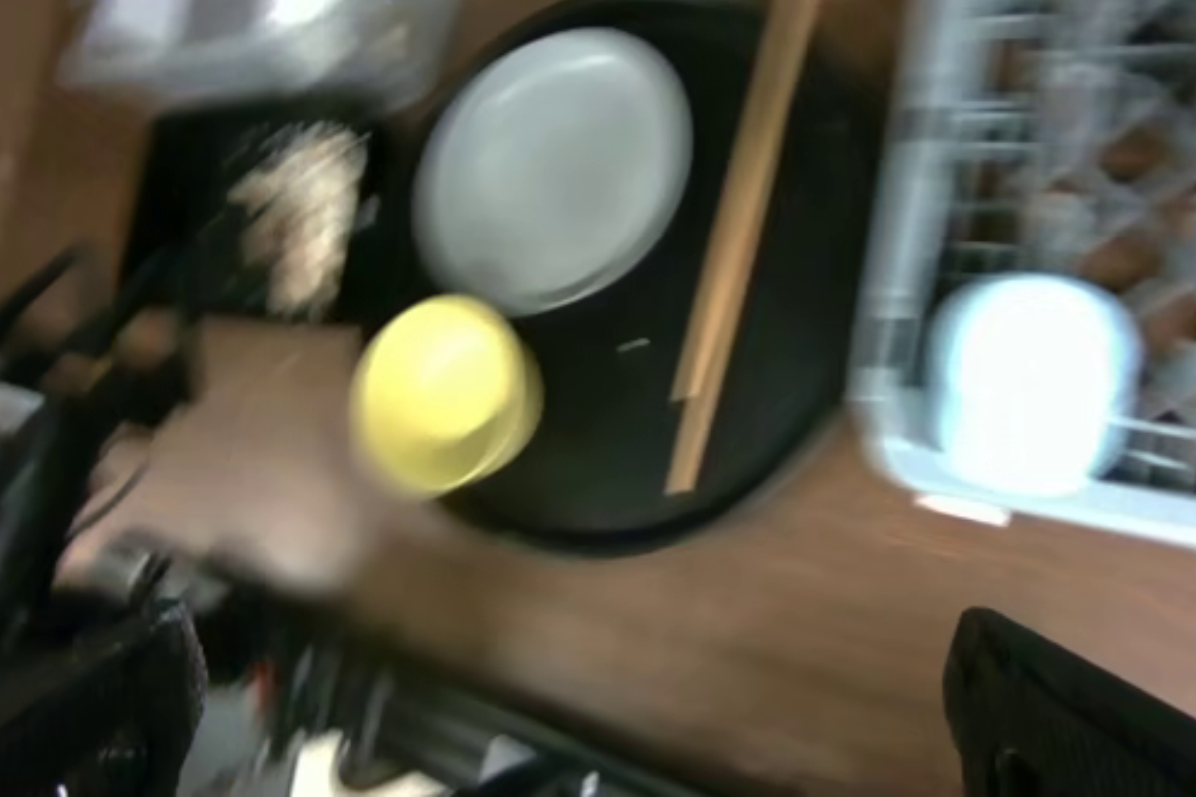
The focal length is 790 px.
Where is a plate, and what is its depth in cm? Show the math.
Pixel: (552, 165)
Edge pixels: (498, 304), (613, 30)
Size in the image = √((613 - 498)² + (304 - 30)²) = 297 px
Actual size ≈ 19.1 cm
Distance = focal length · actual size / size in the image = 790 · 19.1 / 297 = 50.8 cm
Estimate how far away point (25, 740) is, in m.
0.07
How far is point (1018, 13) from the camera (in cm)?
39.3
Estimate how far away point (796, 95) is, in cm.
44.9
